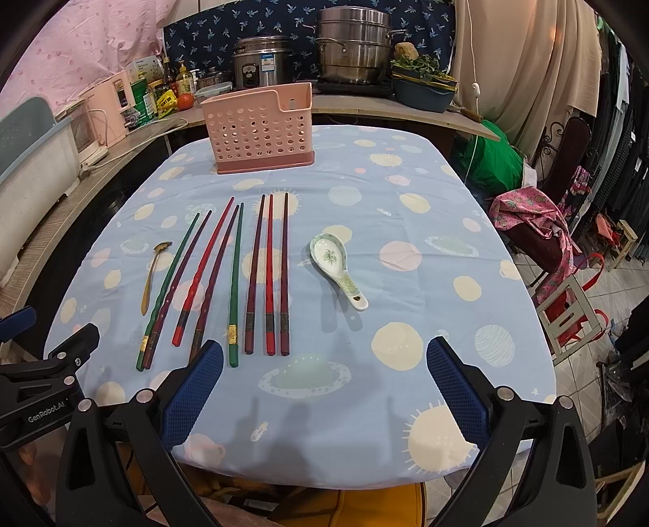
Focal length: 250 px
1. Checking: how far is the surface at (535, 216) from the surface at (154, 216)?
about 1195 millimeters
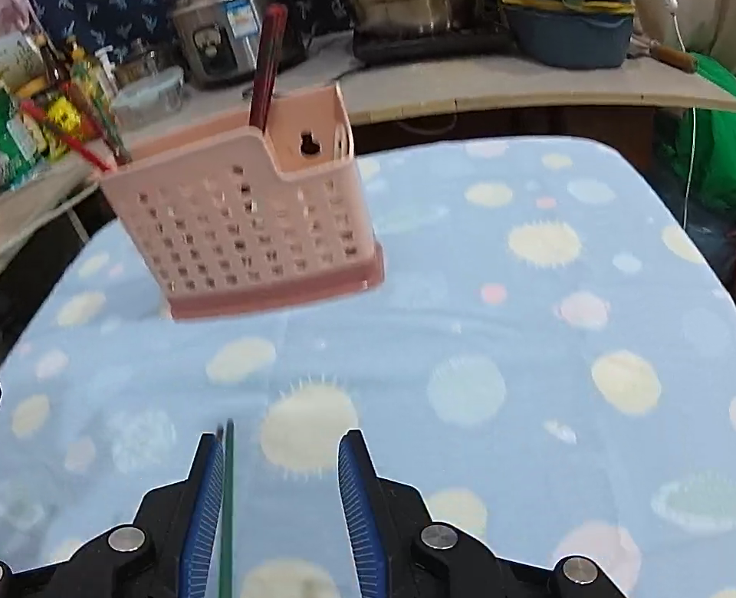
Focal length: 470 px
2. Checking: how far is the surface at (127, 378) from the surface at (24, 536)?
about 152 millimeters
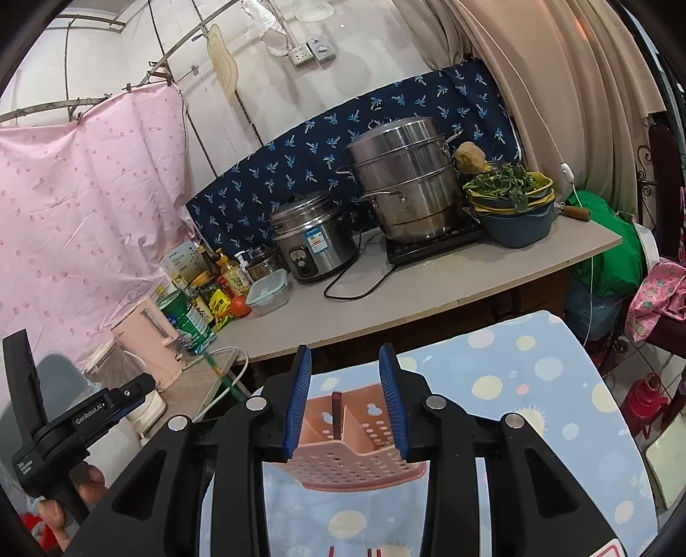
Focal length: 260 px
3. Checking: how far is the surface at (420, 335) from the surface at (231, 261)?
about 788 millimeters
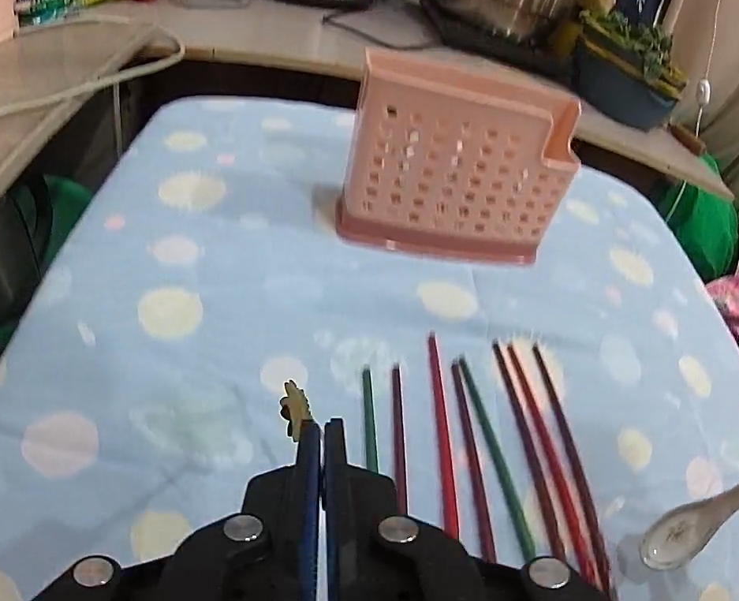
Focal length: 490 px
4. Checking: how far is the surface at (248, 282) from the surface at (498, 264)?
about 215 millimeters
